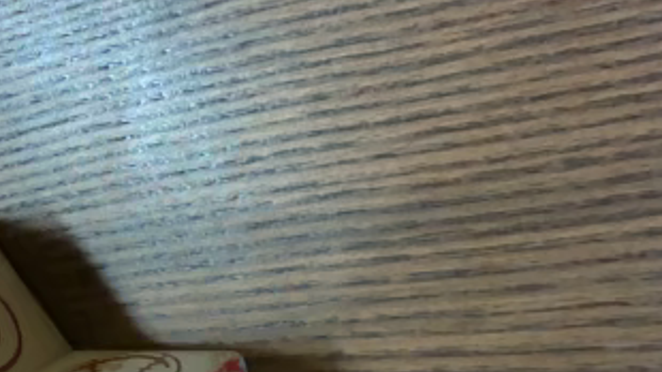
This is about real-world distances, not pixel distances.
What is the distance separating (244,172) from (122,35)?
0.089 feet

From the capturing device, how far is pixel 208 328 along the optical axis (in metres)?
0.105

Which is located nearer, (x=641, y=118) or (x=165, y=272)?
(x=641, y=118)

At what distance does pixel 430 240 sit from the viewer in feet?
0.307

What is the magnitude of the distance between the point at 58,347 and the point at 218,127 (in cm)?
4.7

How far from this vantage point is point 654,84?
83mm

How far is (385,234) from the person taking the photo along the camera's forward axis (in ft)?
0.311

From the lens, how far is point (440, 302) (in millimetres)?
94

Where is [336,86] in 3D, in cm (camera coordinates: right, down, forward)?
(0.0, -1.3, 9.3)

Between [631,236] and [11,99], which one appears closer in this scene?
[631,236]

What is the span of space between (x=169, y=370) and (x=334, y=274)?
0.028 metres

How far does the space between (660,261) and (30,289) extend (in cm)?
9.5

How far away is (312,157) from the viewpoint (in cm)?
9.6

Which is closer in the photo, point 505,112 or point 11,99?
point 505,112

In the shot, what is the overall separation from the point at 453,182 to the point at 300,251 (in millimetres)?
23

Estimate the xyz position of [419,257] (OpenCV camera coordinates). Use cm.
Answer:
(1.2, 1.0, 9.4)

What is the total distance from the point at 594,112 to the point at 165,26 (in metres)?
0.058

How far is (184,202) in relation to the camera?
0.337 feet

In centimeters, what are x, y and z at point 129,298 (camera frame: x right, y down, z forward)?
(-3.3, 1.8, 10.8)

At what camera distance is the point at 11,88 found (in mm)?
108

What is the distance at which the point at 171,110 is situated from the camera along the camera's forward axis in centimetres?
10.1
